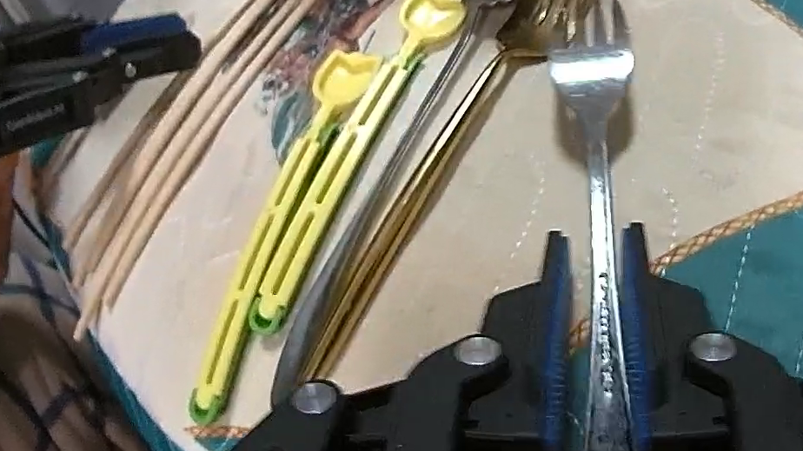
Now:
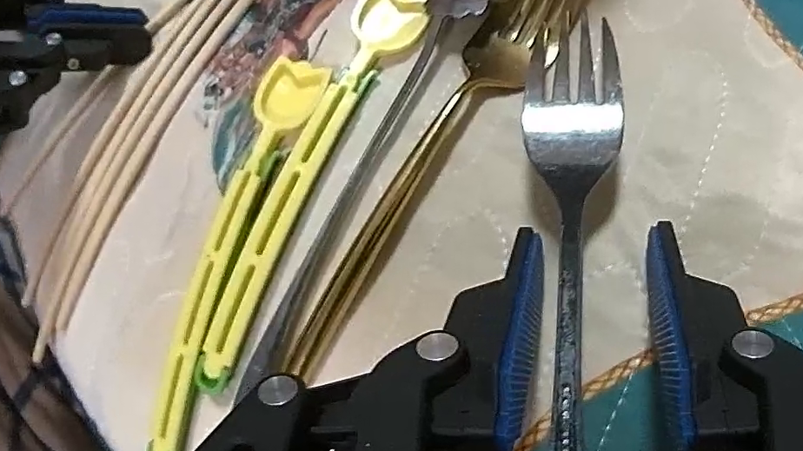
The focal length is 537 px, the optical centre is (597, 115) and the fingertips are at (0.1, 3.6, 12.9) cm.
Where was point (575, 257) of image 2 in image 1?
[603, 170]
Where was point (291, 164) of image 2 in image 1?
[349, 128]
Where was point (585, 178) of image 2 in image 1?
[607, 101]
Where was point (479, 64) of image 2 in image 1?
[512, 41]
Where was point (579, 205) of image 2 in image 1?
[602, 123]
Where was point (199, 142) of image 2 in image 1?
[258, 126]
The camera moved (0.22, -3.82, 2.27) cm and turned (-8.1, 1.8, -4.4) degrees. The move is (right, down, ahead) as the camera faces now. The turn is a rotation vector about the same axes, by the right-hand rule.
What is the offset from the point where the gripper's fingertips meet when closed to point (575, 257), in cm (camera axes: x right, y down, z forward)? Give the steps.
In image 1: (603, 170)
Lens distortion: small
Without the rotation = (603, 170) rotated by (8.1, -1.8, 4.4) degrees = (585, 94)
Disparity in y = 94 − 257 = -163 px
Pixels from centre = 94 − 115 = -21 px
Depth = (focal length × move down − pixels from centre × move ahead) ÷ disparity = (537 × (-3.82) − (-21) × 2.27) ÷ (-163) = (-2051.34 − (-47.67)) ÷ (-163) = -2003.67 ÷ (-163) = 12.3 cm
Right of the camera = (x − centre x) × depth ÷ focal length = (575 − 597) × 12.3 ÷ 537 = -0.5 cm
Down from the camera = (y − centre y) × depth ÷ focal length = (257 − 115) × 12.3 ÷ 537 = 3.3 cm
From the fingertips = (right, down, depth) − fingertips = (-0.5, 3.3, 12.3) − (0.1, 3.6, 12.9) = (-0.6, -0.3, -0.6) cm
Would closing now pinch that exact spot? yes
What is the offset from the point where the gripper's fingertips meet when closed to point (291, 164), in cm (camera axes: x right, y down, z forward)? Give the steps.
In image 1: (349, 128)
Lens distortion: large, but it mostly cancels out here
Without the rotation = (349, 128) rotated by (8.1, -1.8, 4.4) degrees = (328, 31)
Disparity in y = 31 − 164 = -133 px
Pixels from centre = 31 − 115 = -84 px
Depth = (focal length × move down − pixels from centre × move ahead) ÷ disparity = (537 × (-3.82) − (-84) × 2.27) ÷ (-133) = (-2051.34 − (-190.68)) ÷ (-133) = -1860.66 ÷ (-133) = 14.0 cm
Right of the camera ≈ -9.1 cm
Down from the camera ≈ 1.4 cm
From the fingertips = (right, down, depth) − fingertips = (-9.1, 1.4, 14.0) − (0.1, 3.6, 12.9) = (-9.2, -2.2, 1.1) cm
Would closing now pinch that exact spot? no
